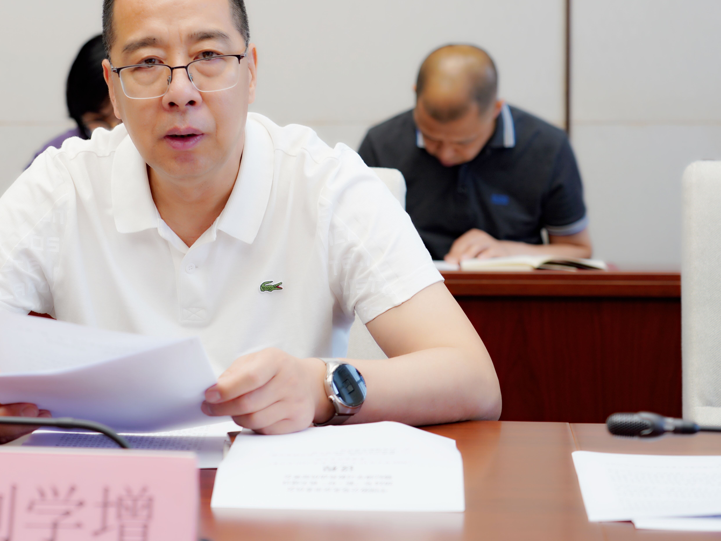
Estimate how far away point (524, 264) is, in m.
3.724
